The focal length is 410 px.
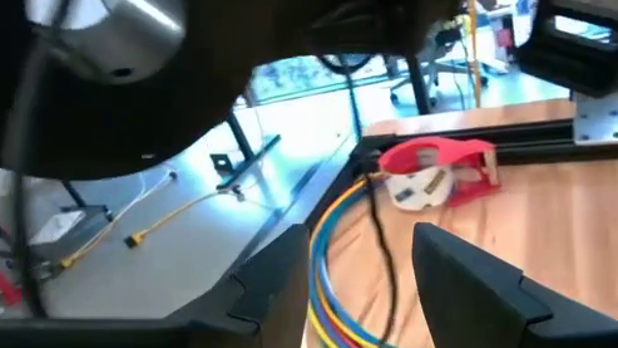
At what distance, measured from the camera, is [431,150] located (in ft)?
1.632

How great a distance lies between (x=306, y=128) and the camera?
3273 mm

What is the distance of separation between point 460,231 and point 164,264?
2062mm

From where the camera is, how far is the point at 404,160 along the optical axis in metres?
0.508

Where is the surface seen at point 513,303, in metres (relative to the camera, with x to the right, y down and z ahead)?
(0.032, 0.020, 0.062)

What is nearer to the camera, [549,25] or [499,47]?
[549,25]

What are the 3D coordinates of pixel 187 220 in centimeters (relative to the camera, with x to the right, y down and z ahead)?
(-76.8, 29.3, 257.3)

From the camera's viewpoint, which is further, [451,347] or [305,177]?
[305,177]

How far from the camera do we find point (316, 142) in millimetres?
2956

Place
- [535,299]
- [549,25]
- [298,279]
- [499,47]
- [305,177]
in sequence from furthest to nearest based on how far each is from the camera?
[499,47] → [305,177] → [549,25] → [298,279] → [535,299]

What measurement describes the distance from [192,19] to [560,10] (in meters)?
0.103

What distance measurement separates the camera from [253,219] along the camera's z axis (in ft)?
7.570

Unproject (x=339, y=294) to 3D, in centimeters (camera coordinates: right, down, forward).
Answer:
(3.0, 12.2, 40.9)

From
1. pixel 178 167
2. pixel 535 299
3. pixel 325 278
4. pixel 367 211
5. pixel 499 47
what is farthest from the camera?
pixel 178 167

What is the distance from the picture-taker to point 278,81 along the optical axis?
386.4 cm

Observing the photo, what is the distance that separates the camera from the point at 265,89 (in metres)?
3.904

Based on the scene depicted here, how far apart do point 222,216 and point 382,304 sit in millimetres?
2176

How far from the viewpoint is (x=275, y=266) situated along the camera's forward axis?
7.8 cm

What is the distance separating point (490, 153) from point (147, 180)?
3.438m

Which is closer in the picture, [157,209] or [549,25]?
[549,25]

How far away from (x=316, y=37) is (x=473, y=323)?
9.5cm

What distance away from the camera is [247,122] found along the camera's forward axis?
369.8 centimetres

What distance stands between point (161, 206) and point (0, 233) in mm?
1054
